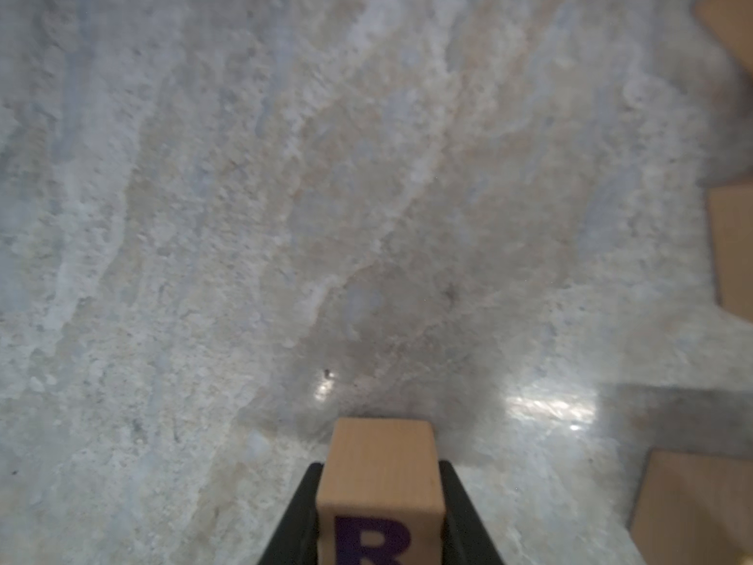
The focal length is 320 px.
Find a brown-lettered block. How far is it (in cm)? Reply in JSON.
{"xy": [380, 492], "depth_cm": 7.2}
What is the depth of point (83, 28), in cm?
8.5
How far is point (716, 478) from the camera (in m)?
0.083
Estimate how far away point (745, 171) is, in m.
0.072
